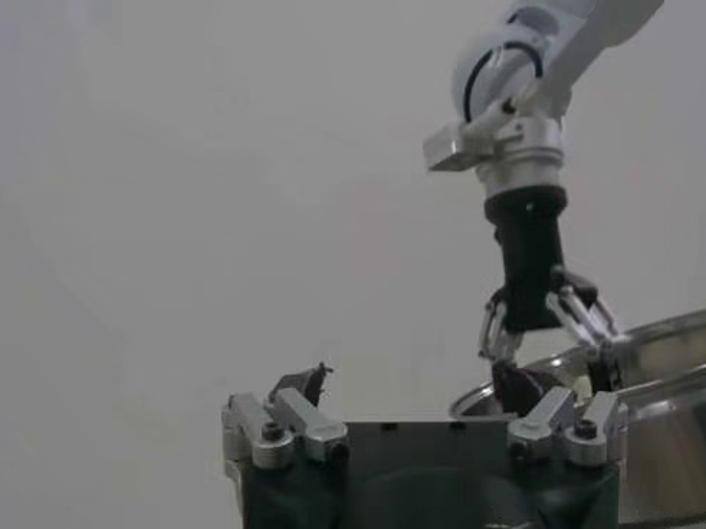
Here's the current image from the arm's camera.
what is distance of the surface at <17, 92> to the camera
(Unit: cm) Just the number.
66.5
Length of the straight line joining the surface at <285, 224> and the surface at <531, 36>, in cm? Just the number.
42.1
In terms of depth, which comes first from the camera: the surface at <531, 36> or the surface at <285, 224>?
surface at <531, 36>
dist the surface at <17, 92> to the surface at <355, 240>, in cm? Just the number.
49.2
